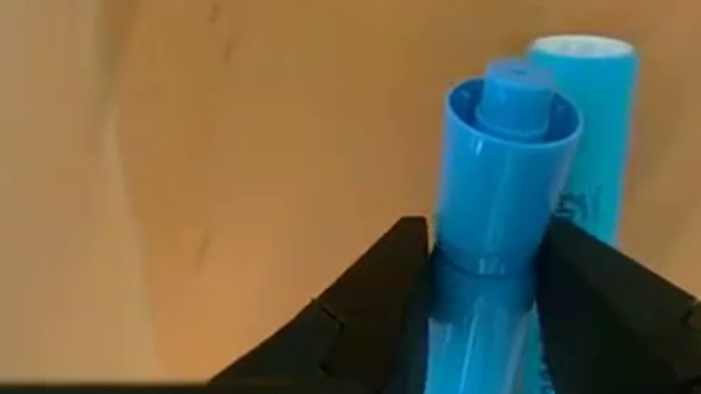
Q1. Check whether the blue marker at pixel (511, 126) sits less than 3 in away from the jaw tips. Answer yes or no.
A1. yes

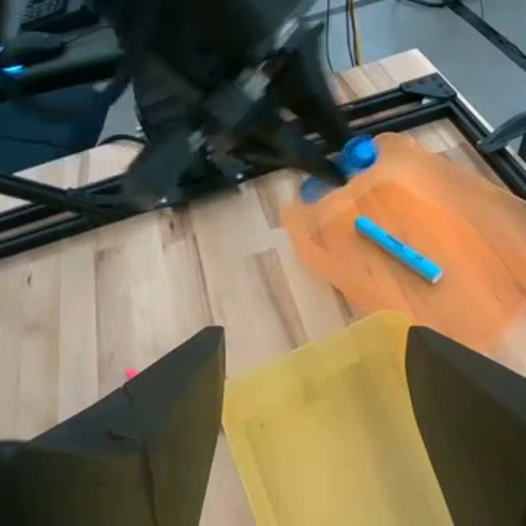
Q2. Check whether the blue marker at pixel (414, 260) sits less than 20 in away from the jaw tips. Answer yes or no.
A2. yes

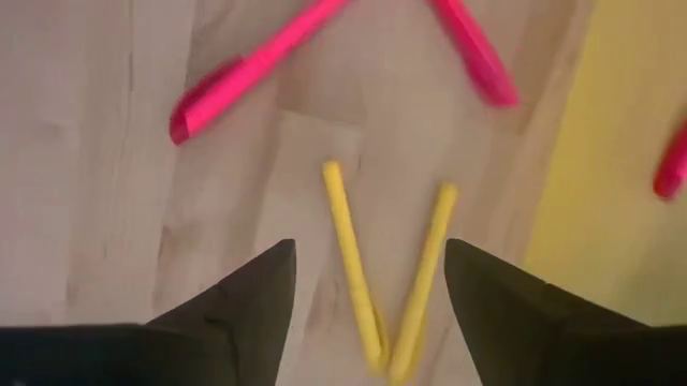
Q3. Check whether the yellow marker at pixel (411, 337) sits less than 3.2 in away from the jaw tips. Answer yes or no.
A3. no

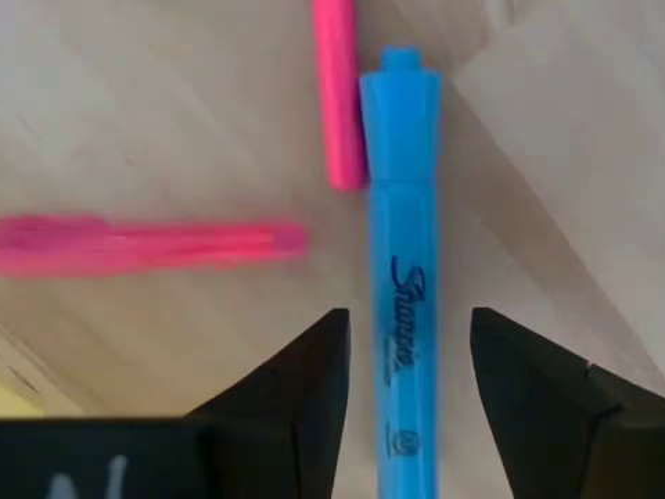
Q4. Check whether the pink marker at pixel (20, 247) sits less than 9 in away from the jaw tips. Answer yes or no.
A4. yes

